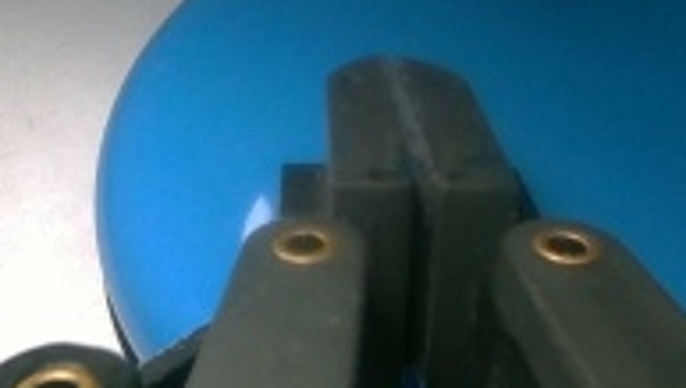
### Give me the depth of pixel (1, 354). Answer in centimeters. Number only.
13.6

### Could you estimate how far pixel (87, 37) is from the camera? Answer in centimeters. Number only.
18.6

### What's the depth of pixel (488, 33) in this frame? Answer in centimeters. Number only.
13.2

### what depth is pixel (410, 357) at
Answer in centimeters. Number only.
8.2

### Estimate, in the real 3D scene, the distance from pixel (87, 37) to pixel (410, 357). Answer in centimeters. Number only.
13.7

### So how far away from us is pixel (673, 329) in this picture? Answer in centimeters. Number only.
6.0

### Distance of pixel (211, 122) from camera < 20 cm?
yes

